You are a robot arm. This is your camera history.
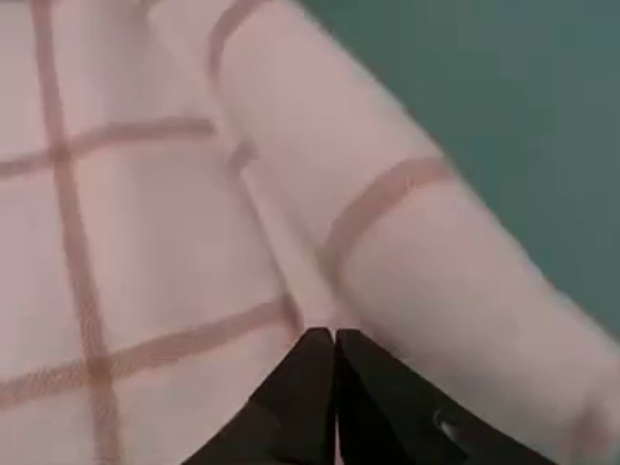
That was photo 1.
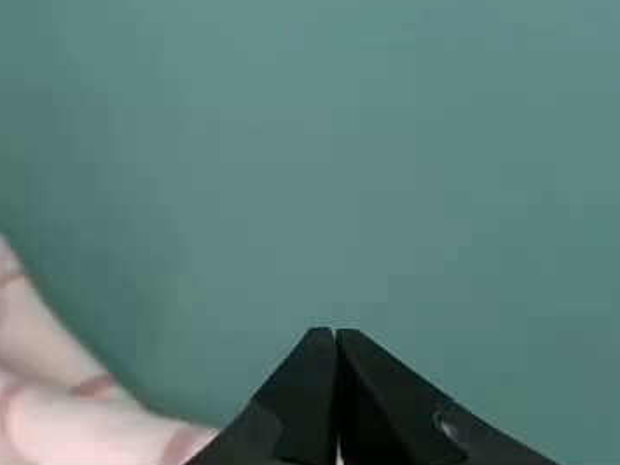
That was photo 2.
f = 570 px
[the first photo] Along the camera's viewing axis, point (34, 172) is 6.2 inches out.
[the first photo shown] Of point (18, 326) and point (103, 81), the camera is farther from point (103, 81).
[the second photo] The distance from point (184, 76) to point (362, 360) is 8.1 inches.
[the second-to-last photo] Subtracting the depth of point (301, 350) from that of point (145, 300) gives 2.0 inches.
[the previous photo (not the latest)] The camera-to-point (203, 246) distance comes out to 5.9 inches.
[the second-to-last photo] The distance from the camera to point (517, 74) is 9.0 inches.
